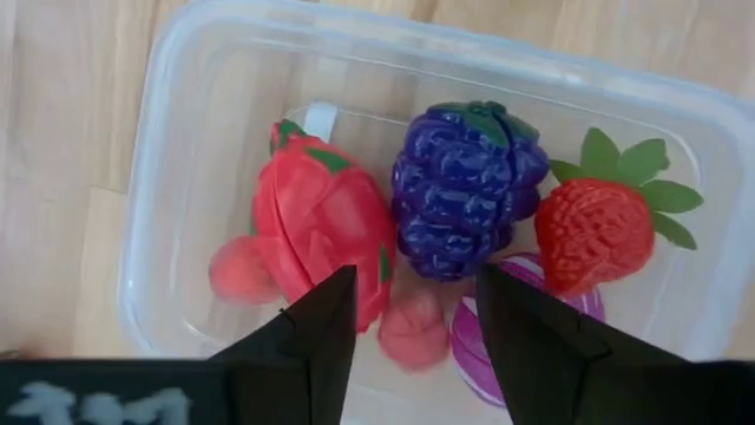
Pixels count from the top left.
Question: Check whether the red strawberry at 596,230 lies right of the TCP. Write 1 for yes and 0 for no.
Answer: 1

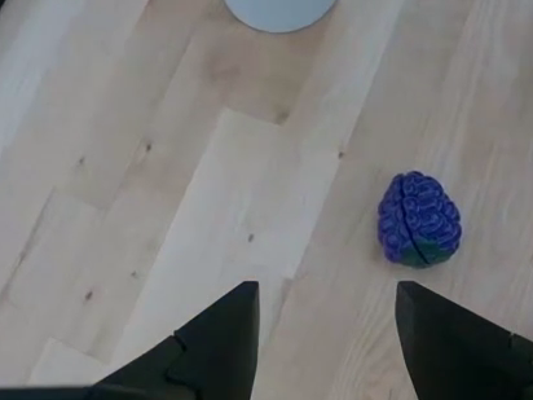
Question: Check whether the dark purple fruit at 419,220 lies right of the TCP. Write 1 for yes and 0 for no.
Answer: 1

